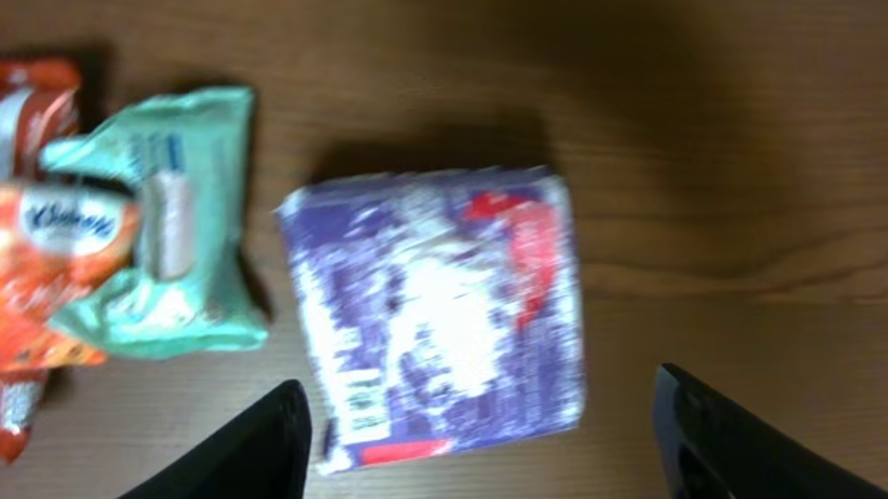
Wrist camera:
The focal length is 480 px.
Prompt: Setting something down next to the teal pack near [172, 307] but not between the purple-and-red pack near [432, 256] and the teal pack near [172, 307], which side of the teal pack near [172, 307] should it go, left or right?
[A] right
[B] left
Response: B

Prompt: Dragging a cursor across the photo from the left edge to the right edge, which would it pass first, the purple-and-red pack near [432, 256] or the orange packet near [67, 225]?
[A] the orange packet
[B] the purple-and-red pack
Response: A

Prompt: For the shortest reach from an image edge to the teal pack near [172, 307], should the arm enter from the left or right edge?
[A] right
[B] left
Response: B

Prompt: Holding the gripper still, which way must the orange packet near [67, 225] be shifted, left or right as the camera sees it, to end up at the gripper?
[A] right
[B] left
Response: A

